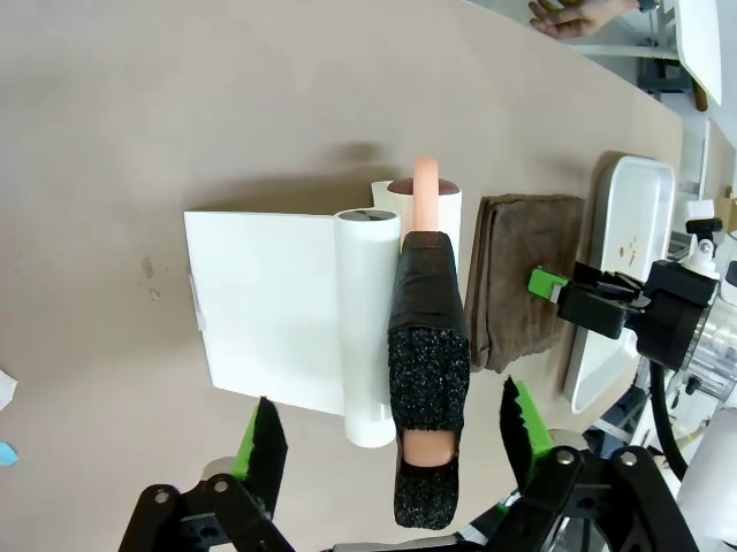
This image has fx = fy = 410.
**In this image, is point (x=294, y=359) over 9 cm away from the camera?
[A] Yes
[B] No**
A

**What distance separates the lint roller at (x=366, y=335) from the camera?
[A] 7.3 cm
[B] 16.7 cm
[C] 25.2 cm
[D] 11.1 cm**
B

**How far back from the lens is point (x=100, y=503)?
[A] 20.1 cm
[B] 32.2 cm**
A

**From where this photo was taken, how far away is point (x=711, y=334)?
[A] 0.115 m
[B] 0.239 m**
B

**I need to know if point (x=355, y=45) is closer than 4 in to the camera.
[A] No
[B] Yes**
A

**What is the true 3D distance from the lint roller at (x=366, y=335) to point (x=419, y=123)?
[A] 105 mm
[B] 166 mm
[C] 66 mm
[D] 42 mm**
B

